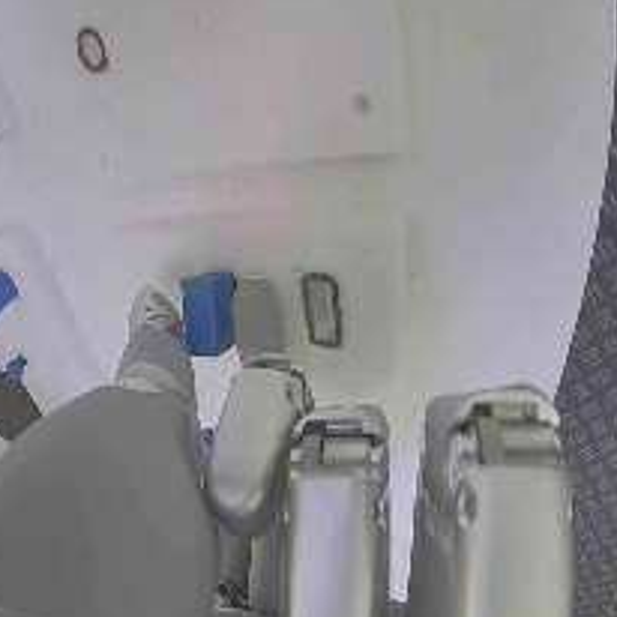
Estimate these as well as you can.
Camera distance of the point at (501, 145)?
9.0 centimeters.
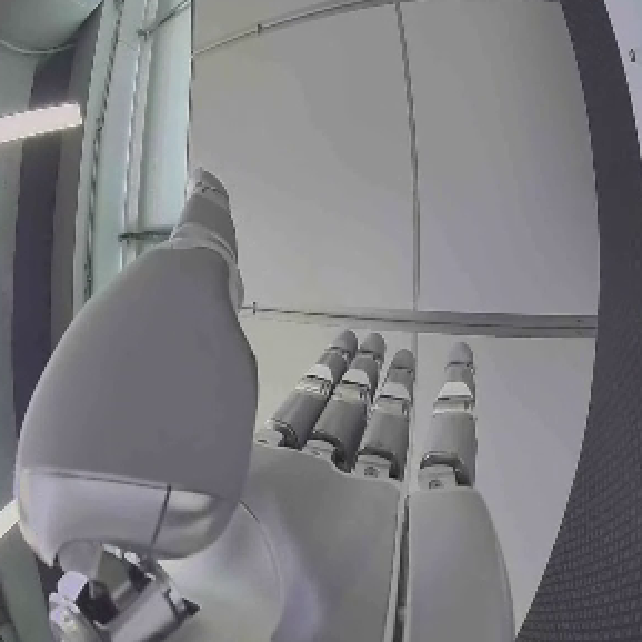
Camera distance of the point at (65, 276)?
127.2 centimeters.
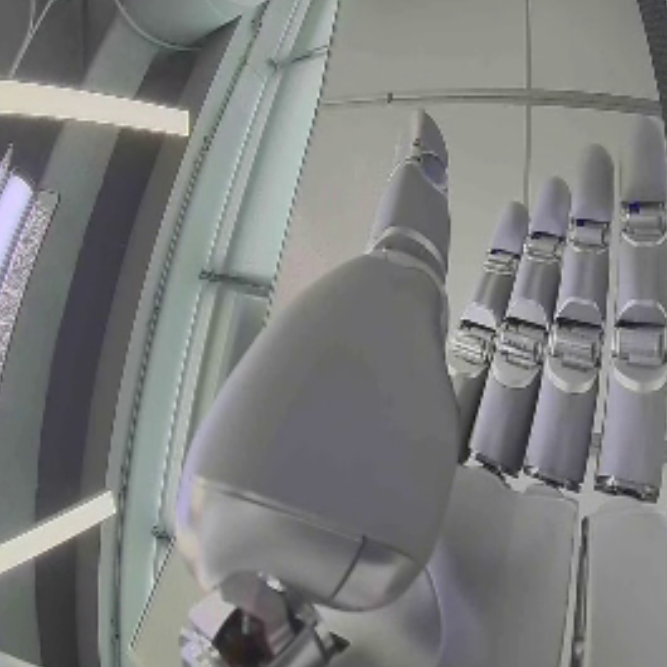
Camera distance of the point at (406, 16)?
107.4 centimeters.
